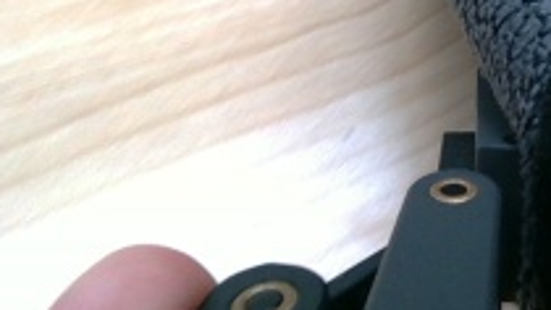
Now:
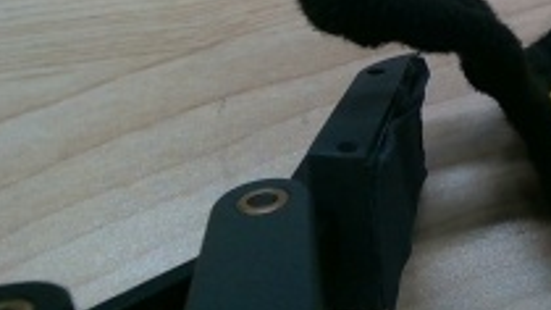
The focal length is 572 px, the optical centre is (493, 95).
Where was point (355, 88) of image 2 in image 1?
on the gripper
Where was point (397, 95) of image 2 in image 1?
on the gripper
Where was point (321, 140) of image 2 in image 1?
on the gripper
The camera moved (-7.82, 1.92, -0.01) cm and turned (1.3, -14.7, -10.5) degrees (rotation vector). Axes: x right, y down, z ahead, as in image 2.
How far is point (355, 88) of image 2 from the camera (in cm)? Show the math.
Same point in image 1: it moves with the camera, so can't triangulate
Estimated depth ≈ 8.7 cm
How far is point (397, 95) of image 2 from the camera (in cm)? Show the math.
Same point in image 1: it moves with the camera, so can't triangulate
Estimated depth ≈ 8.4 cm
